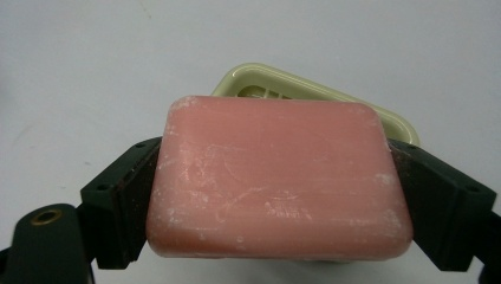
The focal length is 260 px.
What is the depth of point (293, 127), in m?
0.081
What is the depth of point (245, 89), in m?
0.178
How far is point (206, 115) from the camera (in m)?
0.083
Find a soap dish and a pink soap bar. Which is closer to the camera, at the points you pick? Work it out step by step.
Soap dish: pixel (254, 79), depth ~ 17.3 cm
Pink soap bar: pixel (277, 184), depth ~ 7.1 cm
Depths: 7.1 < 17.3
Answer: pink soap bar
